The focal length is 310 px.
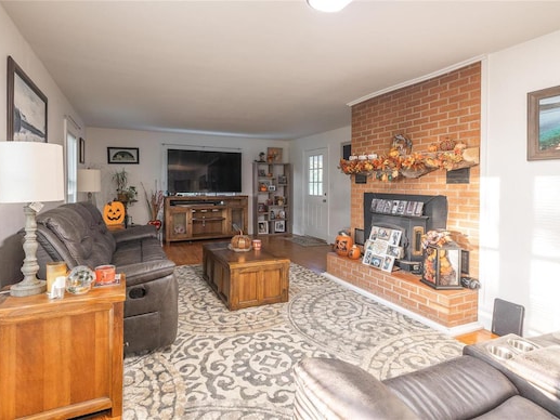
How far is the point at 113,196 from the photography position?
5943 millimetres

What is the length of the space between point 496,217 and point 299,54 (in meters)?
2.07

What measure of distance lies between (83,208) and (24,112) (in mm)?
961

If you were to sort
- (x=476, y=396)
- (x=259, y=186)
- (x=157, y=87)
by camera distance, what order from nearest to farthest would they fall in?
(x=476, y=396) → (x=157, y=87) → (x=259, y=186)

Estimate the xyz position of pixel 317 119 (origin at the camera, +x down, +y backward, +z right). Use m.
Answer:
(-1.46, -5.10, 0.60)

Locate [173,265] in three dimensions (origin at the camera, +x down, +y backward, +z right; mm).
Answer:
(375, -2083, -718)

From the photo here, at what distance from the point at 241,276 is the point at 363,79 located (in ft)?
7.46

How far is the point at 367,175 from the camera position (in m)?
3.87

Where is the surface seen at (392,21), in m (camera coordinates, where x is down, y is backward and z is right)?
(-1.21, -2.06, 0.72)

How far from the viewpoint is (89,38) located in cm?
224

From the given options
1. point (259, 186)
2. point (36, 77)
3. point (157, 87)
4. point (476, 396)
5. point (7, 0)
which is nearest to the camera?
point (476, 396)

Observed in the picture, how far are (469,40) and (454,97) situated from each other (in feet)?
2.06

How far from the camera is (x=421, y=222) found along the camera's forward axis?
3.16m

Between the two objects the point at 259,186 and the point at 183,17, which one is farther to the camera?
the point at 259,186

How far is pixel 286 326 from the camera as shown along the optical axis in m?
2.52

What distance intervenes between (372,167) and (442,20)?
1689 millimetres

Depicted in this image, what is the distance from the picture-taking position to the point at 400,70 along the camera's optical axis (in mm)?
2960

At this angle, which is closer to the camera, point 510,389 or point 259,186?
point 510,389

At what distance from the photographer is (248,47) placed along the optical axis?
2.40 meters

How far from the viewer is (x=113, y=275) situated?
157cm

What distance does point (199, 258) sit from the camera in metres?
4.83

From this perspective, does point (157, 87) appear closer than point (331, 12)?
No

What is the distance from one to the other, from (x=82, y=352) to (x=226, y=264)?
5.01 ft
